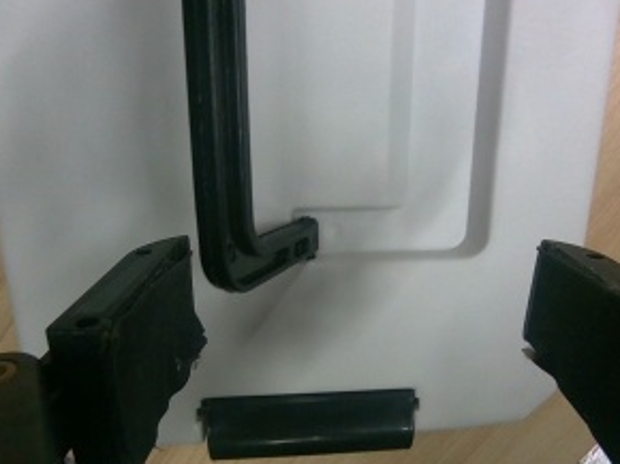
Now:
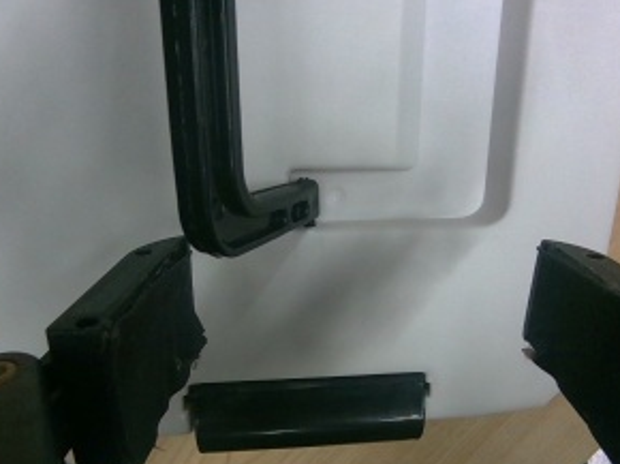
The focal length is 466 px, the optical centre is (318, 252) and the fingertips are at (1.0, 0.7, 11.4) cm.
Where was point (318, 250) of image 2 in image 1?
[318, 278]
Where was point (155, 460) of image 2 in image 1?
out of view
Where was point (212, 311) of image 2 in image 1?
[224, 333]
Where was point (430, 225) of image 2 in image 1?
[419, 257]
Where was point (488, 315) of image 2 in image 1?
[472, 336]
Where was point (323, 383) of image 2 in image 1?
[323, 398]
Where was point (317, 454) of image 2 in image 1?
[317, 463]
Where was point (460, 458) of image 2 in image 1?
out of view
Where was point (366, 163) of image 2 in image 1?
[360, 203]
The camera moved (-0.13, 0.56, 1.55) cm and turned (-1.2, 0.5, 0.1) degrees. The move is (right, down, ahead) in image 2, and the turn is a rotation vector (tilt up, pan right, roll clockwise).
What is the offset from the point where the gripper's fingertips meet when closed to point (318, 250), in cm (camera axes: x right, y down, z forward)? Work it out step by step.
Match in image 1: (318, 278)
Lens distortion: small
Without the rotation = (318, 278) rotated by (1.2, -0.5, -0.1) degrees = (314, 268)
Shift in y = 268 - 250 = 18 px
Pixels from centre = 268 - 252 = 16 px
Depth = (focal length × move down - pixels from centre × move ahead) / shift = (466 × 0.56 - 16 × 1.55) / 18 = (260.96 - 24.8) / 18 = 236.16 / 18 = 13.1 cm
Right of the camera = (x - centre x) × depth / focal length = (318 - 318) × 13.1 / 466 = 0.0 cm
Down from the camera = (y - centre y) × depth / focal length = (250 - 252) × 13.1 / 466 = -0.1 cm
Offset = (right, down, depth) - fingertips = (0.0, -0.1, 13.1) - (1.0, 0.7, 11.4) = (-1.0, -0.8, 1.7) cm
Between the fingers? no
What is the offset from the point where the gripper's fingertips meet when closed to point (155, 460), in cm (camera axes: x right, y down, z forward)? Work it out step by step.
Match in image 1: out of view, so can't triangulate
Estimated depth ≈ 16.7 cm
Right of the camera = (x - centre x) × depth / focal length = (155 - 318) × 16.7 / 466 = -5.8 cm
Down from the camera = (y - centre y) × depth / focal length = (460 - 252) × 16.7 / 466 = 7.5 cm
Offset = (right, down, depth) - fingertips = (-5.8, 7.5, 16.7) - (1.0, 0.7, 11.4) = (-6.8, 6.8, 5.3) cm
Between the fingers? no
